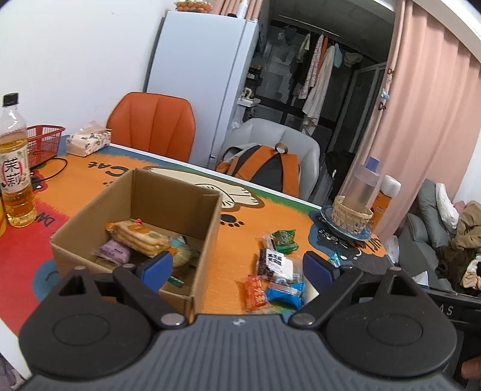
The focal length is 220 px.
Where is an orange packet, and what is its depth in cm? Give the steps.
Position in the image: (255, 292)
Endpoints: (244, 295), (263, 289)
Apparent span = √((263 − 244)² + (295 − 289)²) = 20 px
True span ≈ 2.8 cm
Distance = focal length × true span / apparent span = 220 × 2.8 / 20 = 30.8 cm
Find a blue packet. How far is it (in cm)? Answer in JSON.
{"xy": [286, 291], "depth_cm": 30.0}
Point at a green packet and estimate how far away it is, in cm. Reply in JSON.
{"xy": [284, 239], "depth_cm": 41.3}
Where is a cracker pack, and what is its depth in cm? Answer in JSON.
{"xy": [140, 238], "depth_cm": 26.8}
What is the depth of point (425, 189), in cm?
159.8
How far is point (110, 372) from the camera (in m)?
0.034
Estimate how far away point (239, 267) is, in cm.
35.6
